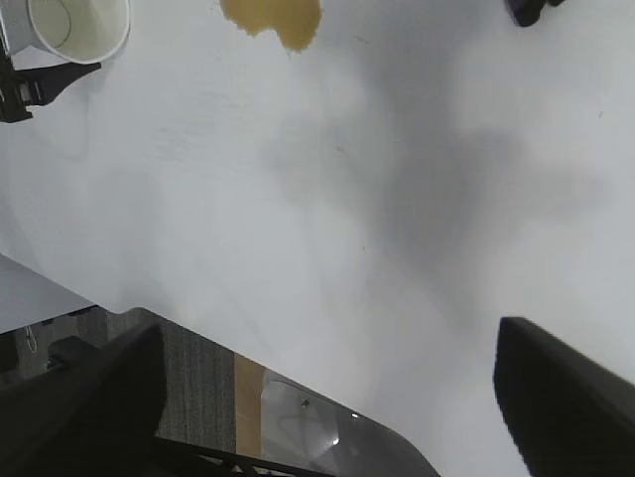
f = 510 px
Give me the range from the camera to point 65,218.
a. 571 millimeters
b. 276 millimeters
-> a. 571 millimeters
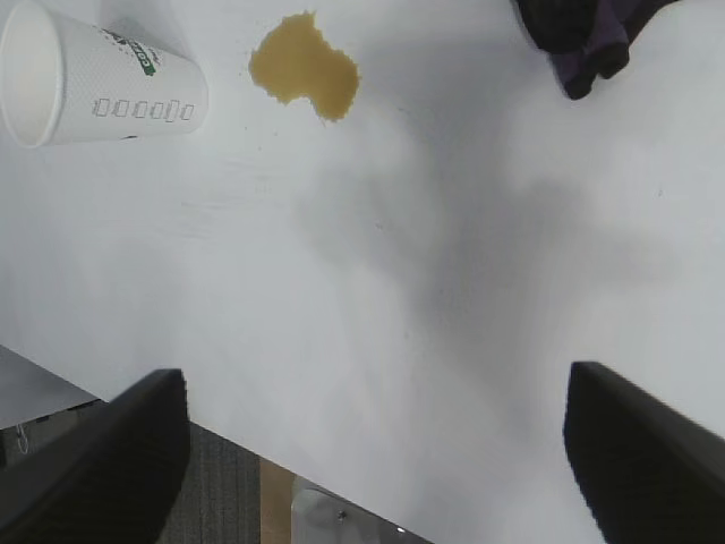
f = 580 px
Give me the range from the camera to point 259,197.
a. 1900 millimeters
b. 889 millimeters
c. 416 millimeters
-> c. 416 millimeters
